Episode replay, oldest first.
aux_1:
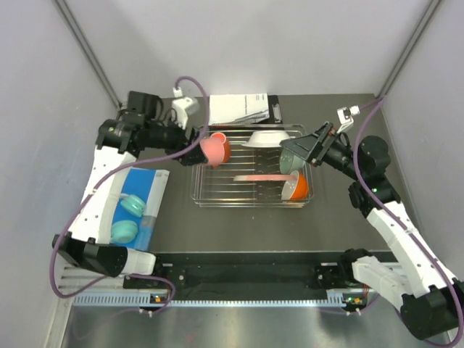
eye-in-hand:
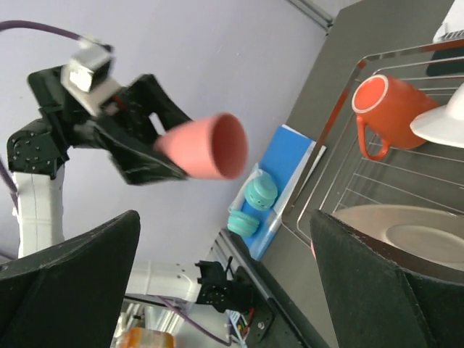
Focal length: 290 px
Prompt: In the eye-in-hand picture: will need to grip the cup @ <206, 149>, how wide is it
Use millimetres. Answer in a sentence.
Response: It measures about 93mm.

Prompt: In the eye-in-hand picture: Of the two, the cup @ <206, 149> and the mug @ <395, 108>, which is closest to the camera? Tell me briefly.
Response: Going with the cup.

